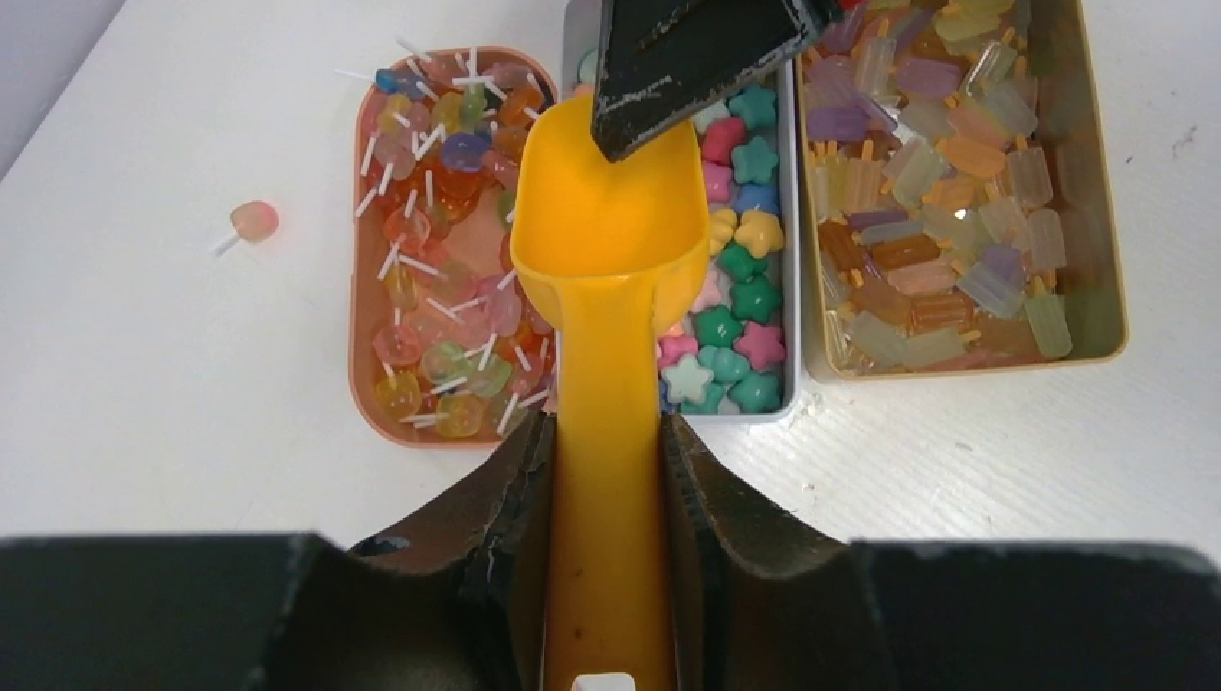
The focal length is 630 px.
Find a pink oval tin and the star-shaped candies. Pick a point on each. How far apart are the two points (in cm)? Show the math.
Pink oval tin: at (362, 287), depth ≈ 29.5 cm
Star-shaped candies: at (727, 331), depth ≈ 29.5 cm
Offset across the image ≈ 17.4 cm
Depth offset = 29.5 - 29.5 = 0.0 cm
Distance = √(offset across the image² + depth offset²) = √(17.4² + 0.0²) = 17.4 cm
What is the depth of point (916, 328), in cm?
28.4
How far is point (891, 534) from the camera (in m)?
0.29
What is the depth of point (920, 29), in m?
0.29
